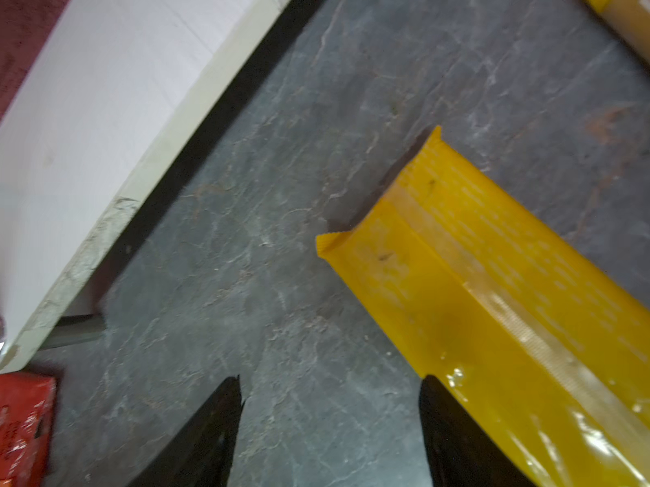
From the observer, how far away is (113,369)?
0.796 feet

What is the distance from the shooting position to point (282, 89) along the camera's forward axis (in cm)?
20.6

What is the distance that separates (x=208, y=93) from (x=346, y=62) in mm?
94

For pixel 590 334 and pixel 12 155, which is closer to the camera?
pixel 590 334

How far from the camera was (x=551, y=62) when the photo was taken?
0.138 m

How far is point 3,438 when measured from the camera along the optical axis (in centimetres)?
24.8

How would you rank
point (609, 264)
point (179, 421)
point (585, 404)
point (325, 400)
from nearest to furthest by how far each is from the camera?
point (585, 404)
point (609, 264)
point (325, 400)
point (179, 421)

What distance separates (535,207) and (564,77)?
6.3 centimetres

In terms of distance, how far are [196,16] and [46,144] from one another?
0.522 feet

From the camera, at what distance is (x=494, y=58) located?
149 millimetres

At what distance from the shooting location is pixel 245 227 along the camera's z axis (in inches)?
8.04

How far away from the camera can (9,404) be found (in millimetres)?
261

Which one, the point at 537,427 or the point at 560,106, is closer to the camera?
the point at 537,427

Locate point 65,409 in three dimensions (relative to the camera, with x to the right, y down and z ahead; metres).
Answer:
(-0.243, 0.145, 0.262)

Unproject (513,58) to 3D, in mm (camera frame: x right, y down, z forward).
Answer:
(101, -93, 145)

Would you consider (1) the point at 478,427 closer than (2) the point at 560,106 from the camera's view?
Yes

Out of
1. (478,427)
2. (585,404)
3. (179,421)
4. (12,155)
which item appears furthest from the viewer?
(12,155)

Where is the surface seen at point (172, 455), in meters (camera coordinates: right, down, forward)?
(-0.035, 0.045, 0.064)

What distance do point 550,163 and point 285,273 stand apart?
15.6 centimetres

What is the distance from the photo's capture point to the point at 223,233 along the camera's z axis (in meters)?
0.211

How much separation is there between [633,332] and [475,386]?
0.186 feet

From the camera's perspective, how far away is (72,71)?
8.25 inches

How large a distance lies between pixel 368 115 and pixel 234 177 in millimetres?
110
